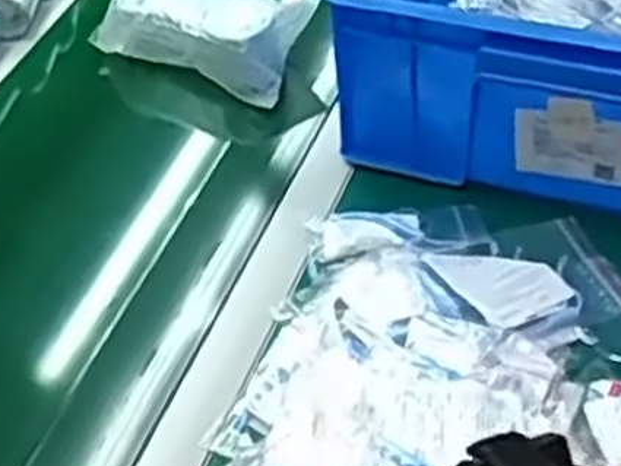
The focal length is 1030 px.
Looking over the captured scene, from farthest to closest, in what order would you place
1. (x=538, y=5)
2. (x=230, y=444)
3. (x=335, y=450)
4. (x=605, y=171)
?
(x=538, y=5), (x=605, y=171), (x=230, y=444), (x=335, y=450)

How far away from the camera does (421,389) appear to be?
0.623 meters

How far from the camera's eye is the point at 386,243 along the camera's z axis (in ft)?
2.418

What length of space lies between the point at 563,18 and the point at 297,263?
34.3 centimetres

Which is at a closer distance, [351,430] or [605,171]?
[351,430]

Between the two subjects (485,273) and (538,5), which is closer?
(485,273)

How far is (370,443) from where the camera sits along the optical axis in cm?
58.6

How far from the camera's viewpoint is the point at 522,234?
2.401ft

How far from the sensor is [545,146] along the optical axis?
2.405 feet

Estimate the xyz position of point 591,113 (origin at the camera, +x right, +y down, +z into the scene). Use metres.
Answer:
(0.188, -0.081, 0.697)

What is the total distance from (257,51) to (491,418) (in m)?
0.381

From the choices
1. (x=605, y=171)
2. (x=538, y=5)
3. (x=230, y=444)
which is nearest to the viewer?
(x=230, y=444)

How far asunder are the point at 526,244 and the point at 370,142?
0.142m

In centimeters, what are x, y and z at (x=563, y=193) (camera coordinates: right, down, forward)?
(18.5, -3.0, 76.6)

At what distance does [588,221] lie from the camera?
0.770 metres

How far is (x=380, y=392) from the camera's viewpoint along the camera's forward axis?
2.042ft

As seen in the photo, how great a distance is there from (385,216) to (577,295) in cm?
14.7

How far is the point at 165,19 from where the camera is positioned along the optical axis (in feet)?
2.857

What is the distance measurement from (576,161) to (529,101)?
2.33 inches

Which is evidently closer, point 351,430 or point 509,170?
point 351,430

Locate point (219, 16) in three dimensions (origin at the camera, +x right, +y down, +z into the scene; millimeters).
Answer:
(-77, -183, 860)

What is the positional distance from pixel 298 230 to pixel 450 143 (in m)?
0.130

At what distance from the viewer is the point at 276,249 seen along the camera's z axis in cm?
76.9
